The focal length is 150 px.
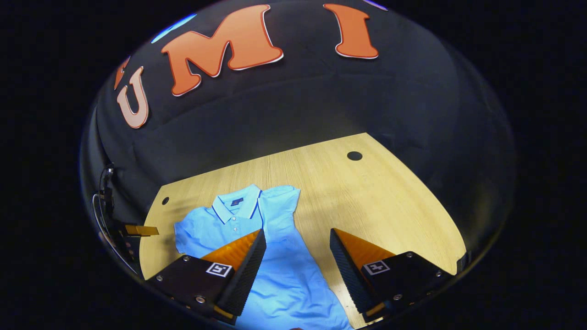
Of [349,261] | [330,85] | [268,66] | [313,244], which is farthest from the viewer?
[330,85]

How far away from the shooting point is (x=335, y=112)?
1.533 feet

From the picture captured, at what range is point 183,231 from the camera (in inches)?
12.33

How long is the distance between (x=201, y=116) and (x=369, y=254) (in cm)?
52.7

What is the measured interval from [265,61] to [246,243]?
0.440 metres

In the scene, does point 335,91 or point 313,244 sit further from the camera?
point 335,91

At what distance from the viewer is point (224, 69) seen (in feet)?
0.911

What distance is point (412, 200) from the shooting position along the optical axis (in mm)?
288

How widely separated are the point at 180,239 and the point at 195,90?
0.501 m

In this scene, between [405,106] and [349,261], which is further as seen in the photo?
[405,106]

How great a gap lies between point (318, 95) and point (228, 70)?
285 millimetres

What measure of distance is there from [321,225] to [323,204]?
0.063 m

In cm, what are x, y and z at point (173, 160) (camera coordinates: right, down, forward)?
(-51.4, -4.2, 47.0)

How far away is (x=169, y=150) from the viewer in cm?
43.1

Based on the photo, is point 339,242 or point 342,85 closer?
point 339,242

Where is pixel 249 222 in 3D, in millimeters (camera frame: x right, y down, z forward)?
(-112, 151, 334)

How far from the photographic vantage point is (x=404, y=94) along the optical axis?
381 mm

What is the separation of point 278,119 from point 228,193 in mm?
317

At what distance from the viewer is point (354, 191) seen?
0.361 m

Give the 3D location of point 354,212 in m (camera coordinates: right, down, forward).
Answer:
(0.140, 0.116, 0.312)

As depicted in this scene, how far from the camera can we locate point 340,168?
0.443 meters

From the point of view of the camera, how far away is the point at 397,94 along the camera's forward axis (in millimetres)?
401

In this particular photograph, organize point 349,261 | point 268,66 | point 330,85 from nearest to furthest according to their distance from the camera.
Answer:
point 349,261 < point 268,66 < point 330,85
